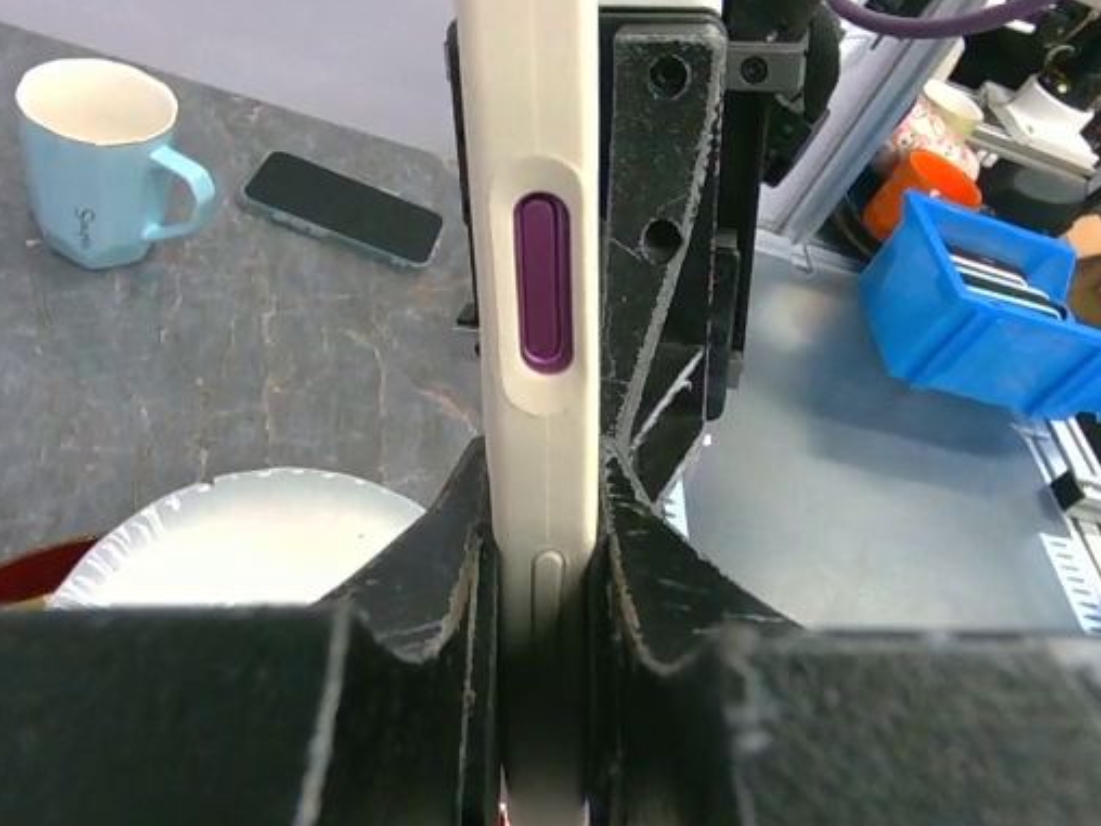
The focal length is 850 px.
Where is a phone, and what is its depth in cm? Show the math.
Pixel: (293, 191)
Endpoints: (252, 176), (433, 248)
Size in pixels = √((433 - 252)² + (248 - 176)²) = 195 px
Physical size ≈ 14.7 cm
Depth = focal length × physical size / size in pixels = 850 × 14.7 / 195 = 64.1 cm
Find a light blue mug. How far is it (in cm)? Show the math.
Pixel: (105, 163)
Endpoints: (61, 60), (147, 249)
Size in pixels = √((147 - 61)² + (249 - 60)²) = 208 px
Physical size ≈ 12.0 cm
Depth = focal length × physical size / size in pixels = 850 × 12.0 / 208 = 49.0 cm
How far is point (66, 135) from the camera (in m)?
0.458
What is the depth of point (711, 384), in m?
0.218
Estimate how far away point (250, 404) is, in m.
0.518
